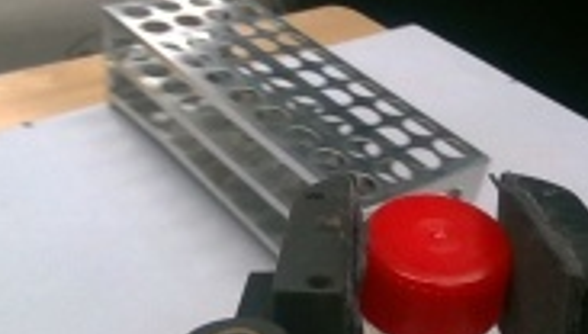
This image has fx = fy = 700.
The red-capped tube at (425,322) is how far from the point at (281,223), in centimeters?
Roughly 29.2 cm

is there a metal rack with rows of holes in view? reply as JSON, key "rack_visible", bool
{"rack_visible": true}

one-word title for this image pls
Gripping

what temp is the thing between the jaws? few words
Can't tell from a photo

